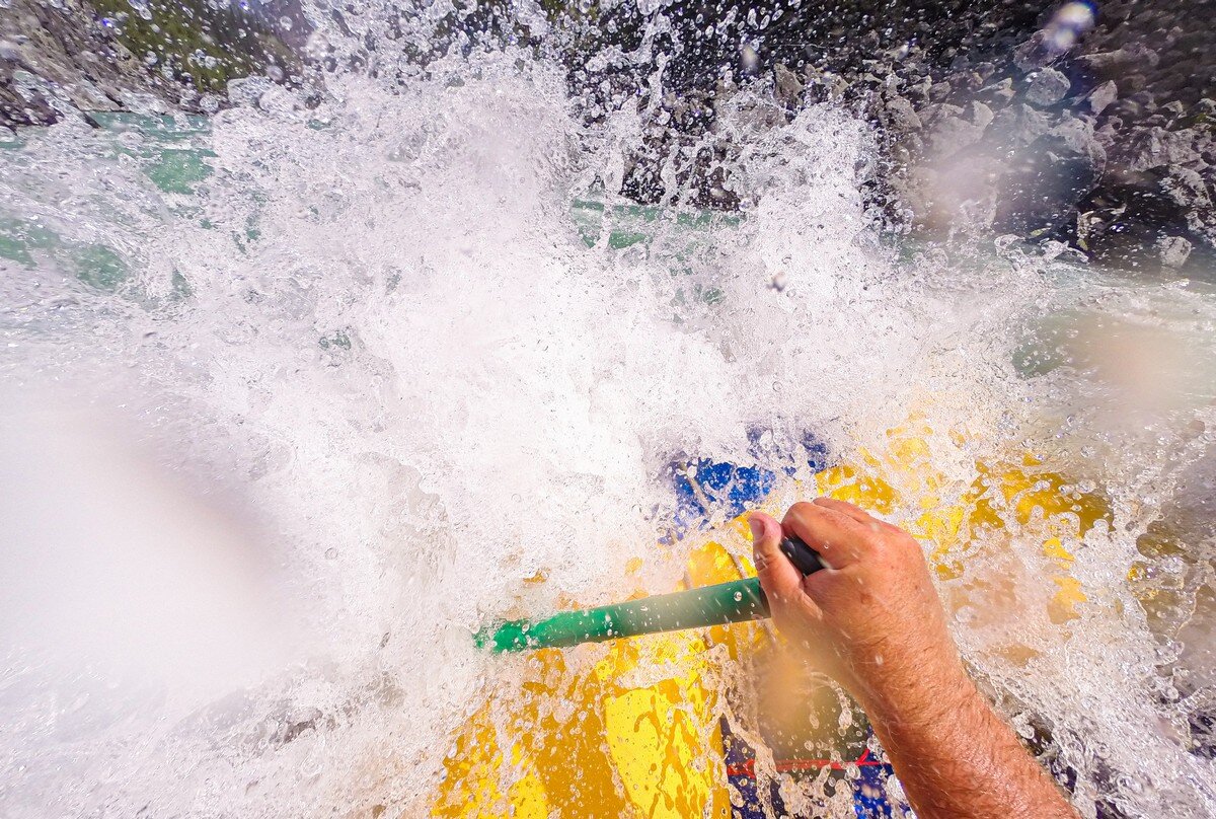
what is distance between the green paddle shaft at (646, 613) and the surface at (295, 267)
A. 22.8 centimetres
B. 94.5 centimetres
C. 46.4 centimetres
Answer:
C. 46.4 centimetres
Tell me the distance between the camera and the green paddle shaft.
A. 24.1 centimetres
B. 38.4 centimetres
Answer:
B. 38.4 centimetres
depth of the surface at (222, 677)
A. 87.4 centimetres
B. 43.1 centimetres
Answer:
B. 43.1 centimetres
i need the depth for the surface at (1110, 573)
A. 11.9 centimetres
B. 23.4 centimetres
C. 46.2 centimetres
Answer:
C. 46.2 centimetres
Tell me how far it is between the surface at (148, 226) and the surface at (222, 677).
A. 129.7 centimetres
B. 41.3 centimetres
C. 73.2 centimetres
D. 23.3 centimetres
Answer:
B. 41.3 centimetres
Report the depth value at the surface at (148, 226).
A. 87.3 centimetres
B. 48.4 centimetres
Answer:
B. 48.4 centimetres
